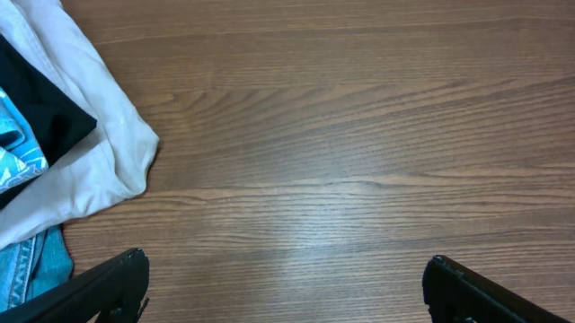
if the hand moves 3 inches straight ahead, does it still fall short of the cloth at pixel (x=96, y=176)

yep

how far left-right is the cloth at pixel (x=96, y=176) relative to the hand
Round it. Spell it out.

eight inches to the left

